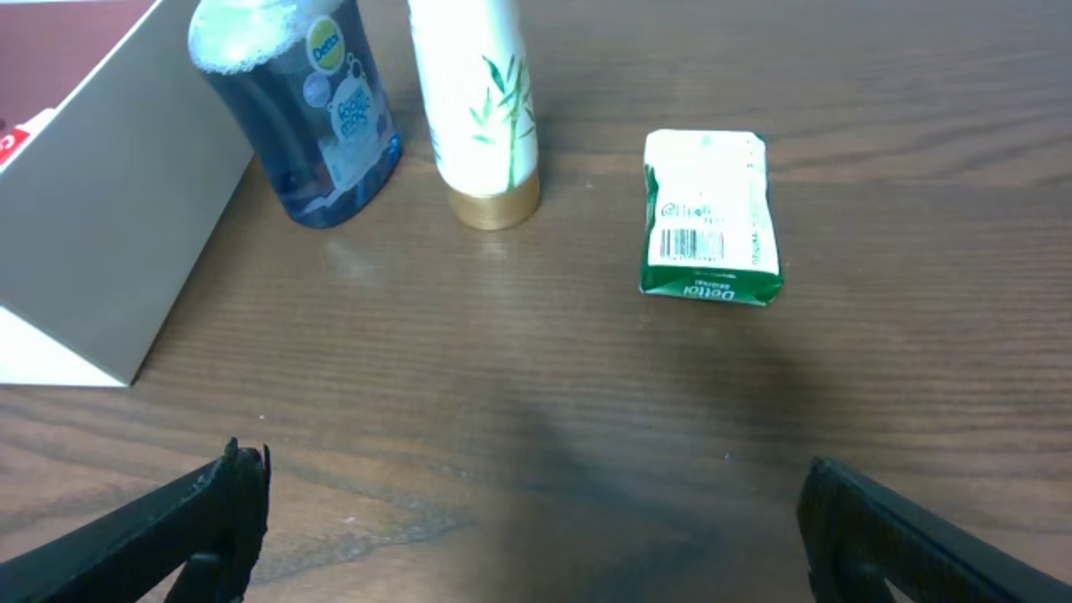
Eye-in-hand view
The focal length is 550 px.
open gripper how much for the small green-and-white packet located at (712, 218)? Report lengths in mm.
52 millimetres
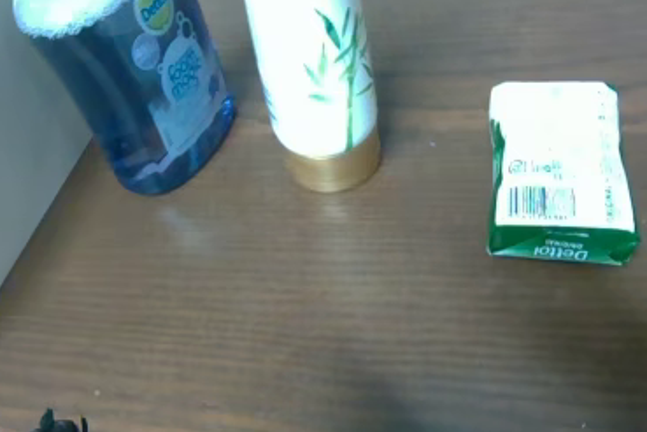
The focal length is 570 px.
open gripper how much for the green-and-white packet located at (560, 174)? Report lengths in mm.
53 millimetres
